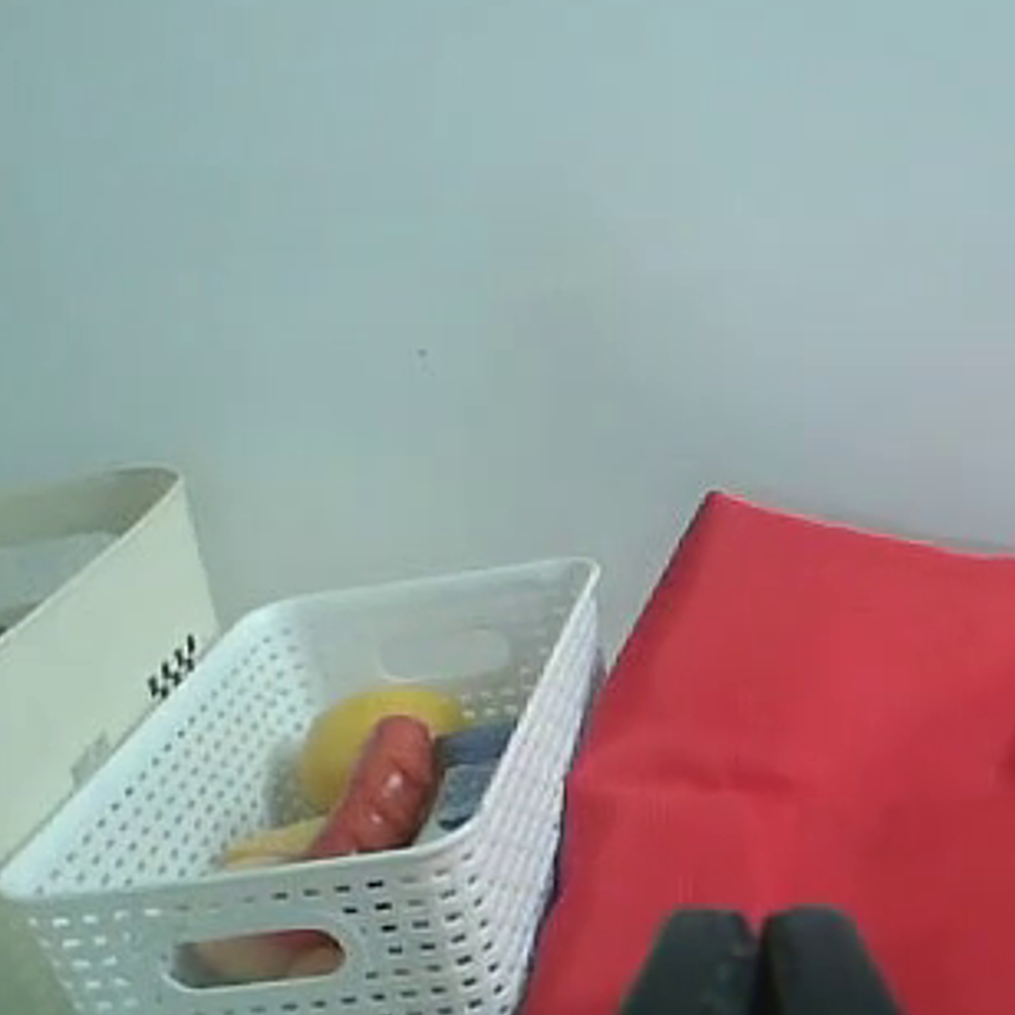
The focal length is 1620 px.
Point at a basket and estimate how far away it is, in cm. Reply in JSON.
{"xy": [433, 921], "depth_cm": 44.8}
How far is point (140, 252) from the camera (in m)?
0.670
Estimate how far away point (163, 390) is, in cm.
69.5
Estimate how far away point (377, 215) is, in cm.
65.7
